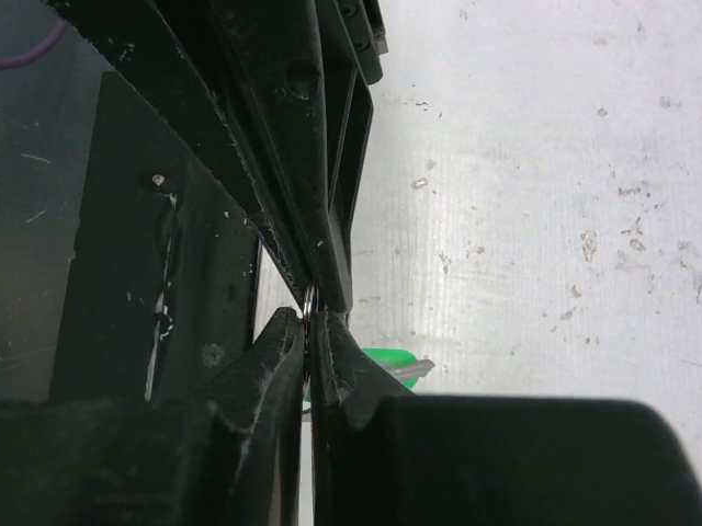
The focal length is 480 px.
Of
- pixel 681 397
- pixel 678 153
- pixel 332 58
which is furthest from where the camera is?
pixel 678 153

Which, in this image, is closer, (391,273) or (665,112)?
(391,273)

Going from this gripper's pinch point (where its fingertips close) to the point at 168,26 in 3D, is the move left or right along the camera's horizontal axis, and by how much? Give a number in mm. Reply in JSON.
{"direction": "left", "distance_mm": 25}

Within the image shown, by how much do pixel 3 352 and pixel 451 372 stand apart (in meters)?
0.309

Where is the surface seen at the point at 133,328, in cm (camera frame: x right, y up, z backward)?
(-15.1, -4.5, -32.0)

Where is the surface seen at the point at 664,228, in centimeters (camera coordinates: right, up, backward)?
(21.5, 2.4, -34.2)

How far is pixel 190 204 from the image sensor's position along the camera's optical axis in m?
0.337

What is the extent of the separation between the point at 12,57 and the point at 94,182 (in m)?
0.134

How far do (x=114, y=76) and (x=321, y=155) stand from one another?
0.311 metres

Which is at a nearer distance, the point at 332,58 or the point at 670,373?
the point at 332,58

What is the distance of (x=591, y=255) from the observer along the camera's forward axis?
0.337 metres

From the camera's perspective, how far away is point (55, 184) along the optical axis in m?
0.339

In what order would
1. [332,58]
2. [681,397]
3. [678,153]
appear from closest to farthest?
[332,58]
[681,397]
[678,153]

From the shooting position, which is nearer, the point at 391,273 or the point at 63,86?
the point at 391,273

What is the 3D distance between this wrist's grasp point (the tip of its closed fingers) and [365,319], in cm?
17.9

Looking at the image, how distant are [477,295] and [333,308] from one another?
198 mm

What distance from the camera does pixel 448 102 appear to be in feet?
1.173

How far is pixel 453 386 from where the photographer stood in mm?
318

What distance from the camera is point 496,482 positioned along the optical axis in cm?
3.1

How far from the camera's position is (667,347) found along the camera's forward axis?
0.326m

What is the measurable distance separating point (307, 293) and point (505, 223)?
0.228 m

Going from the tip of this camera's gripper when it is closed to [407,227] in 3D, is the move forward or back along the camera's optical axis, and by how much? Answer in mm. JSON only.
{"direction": "forward", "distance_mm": 189}

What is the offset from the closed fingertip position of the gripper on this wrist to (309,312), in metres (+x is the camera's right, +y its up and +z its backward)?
(0.001, 0.002, -0.001)

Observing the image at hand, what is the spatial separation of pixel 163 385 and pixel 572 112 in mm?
349

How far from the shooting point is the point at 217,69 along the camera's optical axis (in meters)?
0.112

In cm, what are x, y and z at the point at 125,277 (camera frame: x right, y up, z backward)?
(-16.0, -1.0, -32.6)

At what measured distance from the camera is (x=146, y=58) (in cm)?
10.5
